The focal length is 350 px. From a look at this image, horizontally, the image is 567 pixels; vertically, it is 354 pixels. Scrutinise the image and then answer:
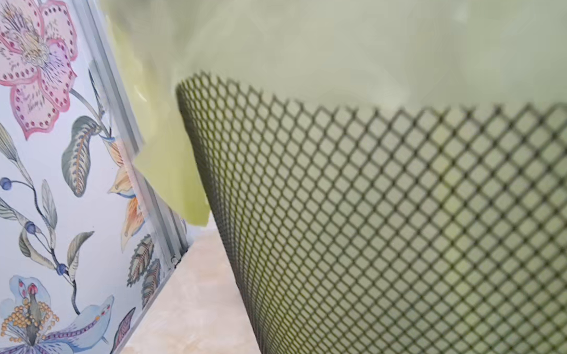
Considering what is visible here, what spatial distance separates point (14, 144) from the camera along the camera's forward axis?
0.350m

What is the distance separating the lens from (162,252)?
573 mm

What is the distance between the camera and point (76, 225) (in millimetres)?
406

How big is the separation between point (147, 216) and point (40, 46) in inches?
10.15

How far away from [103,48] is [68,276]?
297mm

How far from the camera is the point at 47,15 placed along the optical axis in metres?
0.419

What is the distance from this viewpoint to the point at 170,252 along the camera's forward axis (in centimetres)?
57.8

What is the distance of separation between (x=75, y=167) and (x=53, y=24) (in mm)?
165

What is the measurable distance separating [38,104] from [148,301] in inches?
11.80

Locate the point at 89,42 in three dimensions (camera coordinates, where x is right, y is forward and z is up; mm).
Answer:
(-268, 480, 171)

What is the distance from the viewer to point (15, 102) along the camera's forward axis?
36.0 centimetres

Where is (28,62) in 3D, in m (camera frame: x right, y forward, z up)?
(-0.290, 0.384, 0.121)

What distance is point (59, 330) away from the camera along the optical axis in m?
0.354

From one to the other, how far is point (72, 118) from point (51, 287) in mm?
200

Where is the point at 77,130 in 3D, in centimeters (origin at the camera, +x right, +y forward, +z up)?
(-26.8, 43.8, 5.5)

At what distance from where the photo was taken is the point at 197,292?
1.413 feet

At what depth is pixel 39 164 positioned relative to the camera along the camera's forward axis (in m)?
0.374
